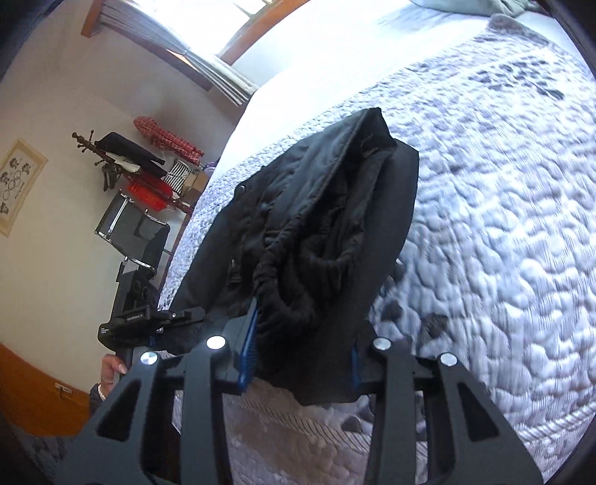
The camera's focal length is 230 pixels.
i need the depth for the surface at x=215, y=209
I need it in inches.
Measured from the camera, the surface at x=215, y=209 is 25.9 in away.

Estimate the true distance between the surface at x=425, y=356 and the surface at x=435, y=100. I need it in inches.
The distance of the surface at x=425, y=356 from the surface at x=435, y=100 is about 14.1 in.

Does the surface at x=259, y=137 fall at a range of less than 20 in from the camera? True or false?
False.

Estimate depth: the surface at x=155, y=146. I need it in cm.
The z-distance from the camera to the surface at x=155, y=146 is 204.4 cm.

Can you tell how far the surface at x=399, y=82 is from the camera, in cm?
The estimated depth of the surface at x=399, y=82 from the camera is 35.5 cm.

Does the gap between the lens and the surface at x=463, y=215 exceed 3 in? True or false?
True.

